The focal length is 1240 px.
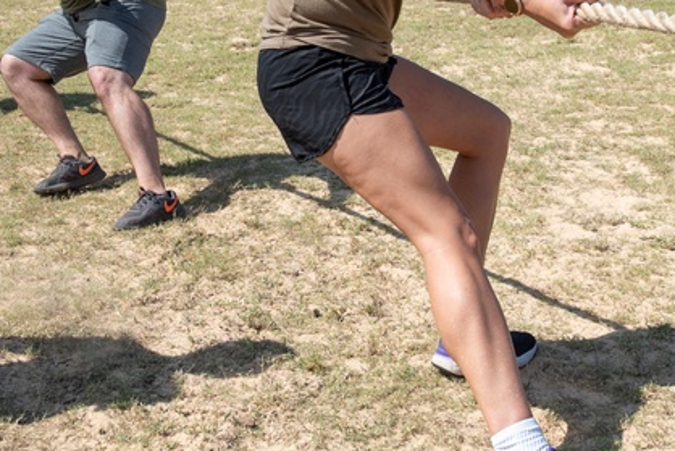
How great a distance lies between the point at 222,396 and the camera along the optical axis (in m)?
3.81

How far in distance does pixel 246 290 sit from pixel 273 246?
463 millimetres

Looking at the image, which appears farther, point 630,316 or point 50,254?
point 50,254

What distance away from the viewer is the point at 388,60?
3346 millimetres

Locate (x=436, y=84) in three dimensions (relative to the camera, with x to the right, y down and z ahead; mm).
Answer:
(288, -408, 3587)

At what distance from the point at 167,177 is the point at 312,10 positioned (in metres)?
3.19

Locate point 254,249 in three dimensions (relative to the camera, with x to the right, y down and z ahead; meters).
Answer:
(-0.34, 0.10, 5.08)

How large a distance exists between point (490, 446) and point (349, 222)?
1.96 metres

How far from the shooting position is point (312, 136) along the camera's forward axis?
10.5 ft

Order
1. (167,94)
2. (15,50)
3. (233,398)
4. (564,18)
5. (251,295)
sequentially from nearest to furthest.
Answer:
(564,18) → (233,398) → (251,295) → (15,50) → (167,94)

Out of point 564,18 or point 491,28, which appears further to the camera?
point 491,28

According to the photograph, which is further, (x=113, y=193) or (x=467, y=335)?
(x=113, y=193)

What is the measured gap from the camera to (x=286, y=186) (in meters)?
5.87

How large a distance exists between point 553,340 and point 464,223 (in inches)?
43.2

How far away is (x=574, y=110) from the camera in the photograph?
6.98 metres

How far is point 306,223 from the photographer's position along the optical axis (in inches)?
210

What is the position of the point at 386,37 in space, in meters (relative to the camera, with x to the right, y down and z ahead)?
(0.13, -0.50, 3.31)

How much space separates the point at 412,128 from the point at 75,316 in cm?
183

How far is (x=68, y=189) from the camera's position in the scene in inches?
234

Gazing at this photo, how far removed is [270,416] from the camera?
3689 millimetres

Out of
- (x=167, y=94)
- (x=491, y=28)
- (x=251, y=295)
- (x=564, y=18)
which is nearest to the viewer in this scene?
(x=564, y=18)

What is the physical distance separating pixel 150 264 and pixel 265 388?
1283mm

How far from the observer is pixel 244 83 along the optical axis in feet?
27.4
